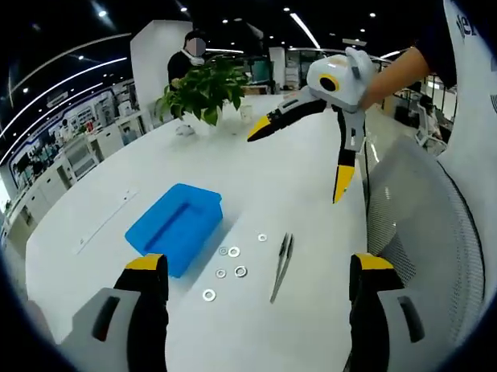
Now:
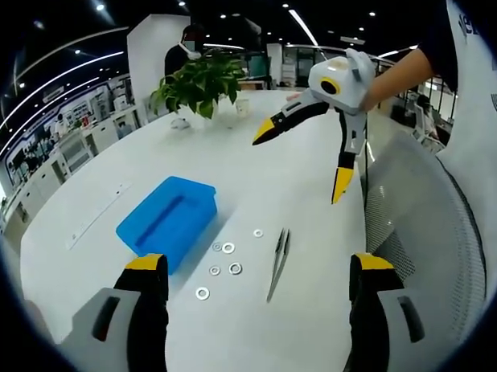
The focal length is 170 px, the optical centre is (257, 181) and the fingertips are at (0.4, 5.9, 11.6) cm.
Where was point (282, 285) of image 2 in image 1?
[286, 286]
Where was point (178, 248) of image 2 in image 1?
[186, 253]
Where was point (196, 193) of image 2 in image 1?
[202, 199]
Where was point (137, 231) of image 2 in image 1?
[146, 236]
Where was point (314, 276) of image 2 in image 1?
[316, 278]
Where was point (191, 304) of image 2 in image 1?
[198, 305]
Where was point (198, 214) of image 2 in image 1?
[204, 220]
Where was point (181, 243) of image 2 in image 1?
[188, 248]
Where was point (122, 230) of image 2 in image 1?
[131, 235]
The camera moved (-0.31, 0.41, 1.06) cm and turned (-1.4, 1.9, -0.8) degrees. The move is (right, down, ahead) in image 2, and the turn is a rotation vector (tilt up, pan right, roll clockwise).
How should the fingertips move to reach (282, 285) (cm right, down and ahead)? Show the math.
Match in image 1: (286, 286)
Lens distortion: too large to triangulate
Estimated depth ~ 19.6 cm
Right of the camera ~ 3.4 cm
Down from the camera ~ 13.9 cm
Offset = (right, down, depth) - fingertips = (3.4, 13.9, 19.6) - (0.4, 5.9, 11.6) = (3.0, 8.0, 8.0) cm
Is that point where the fingertips would close? no
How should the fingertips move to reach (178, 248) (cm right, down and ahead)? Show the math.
Match in image 1: (186, 253)
Lens distortion: too large to triangulate
Estimated depth ~ 21.7 cm
Right of the camera ~ -11.5 cm
Down from the camera ~ 9.9 cm
Offset = (right, down, depth) - fingertips = (-11.5, 9.9, 21.7) - (0.4, 5.9, 11.6) = (-11.9, 4.0, 10.1) cm
Is that point where the fingertips would close? no
